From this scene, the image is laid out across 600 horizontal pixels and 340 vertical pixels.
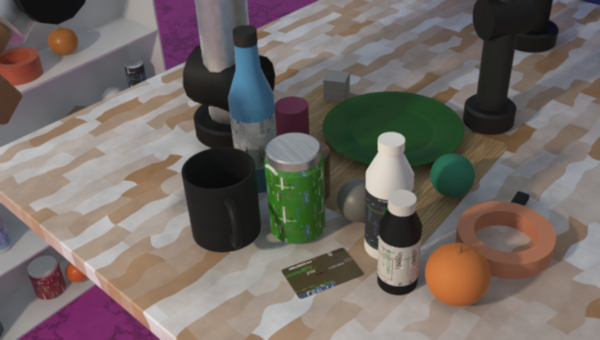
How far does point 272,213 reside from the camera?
2.736ft

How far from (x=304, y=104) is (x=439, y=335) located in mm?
390

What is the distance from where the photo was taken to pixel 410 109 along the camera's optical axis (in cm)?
108.7

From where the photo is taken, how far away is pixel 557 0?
1.438 meters

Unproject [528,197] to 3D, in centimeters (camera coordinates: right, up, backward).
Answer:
(30.4, -3.7, -89.2)

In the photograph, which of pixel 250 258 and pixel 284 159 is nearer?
pixel 284 159

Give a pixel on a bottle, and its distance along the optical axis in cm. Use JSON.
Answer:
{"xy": [399, 244], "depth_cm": 72.6}

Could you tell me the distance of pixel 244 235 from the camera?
2.749ft

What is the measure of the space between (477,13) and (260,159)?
37.5 centimetres

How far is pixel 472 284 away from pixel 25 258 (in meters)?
1.419

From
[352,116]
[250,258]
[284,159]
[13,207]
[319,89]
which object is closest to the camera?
[284,159]

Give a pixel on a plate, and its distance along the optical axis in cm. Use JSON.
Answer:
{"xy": [395, 114], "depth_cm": 108.2}

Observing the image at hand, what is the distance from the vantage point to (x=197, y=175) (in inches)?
33.84

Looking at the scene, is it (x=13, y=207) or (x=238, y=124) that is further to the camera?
(x=13, y=207)

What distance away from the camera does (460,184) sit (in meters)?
0.875

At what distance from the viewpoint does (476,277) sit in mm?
716

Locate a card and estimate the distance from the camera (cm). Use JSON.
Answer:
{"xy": [322, 273], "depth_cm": 80.5}

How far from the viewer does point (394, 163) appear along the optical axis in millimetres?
746

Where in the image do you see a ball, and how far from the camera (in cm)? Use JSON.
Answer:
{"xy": [352, 200], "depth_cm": 84.2}

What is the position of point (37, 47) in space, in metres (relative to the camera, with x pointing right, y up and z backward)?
(-0.695, 0.325, -1.772)

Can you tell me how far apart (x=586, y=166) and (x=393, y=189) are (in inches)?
14.48
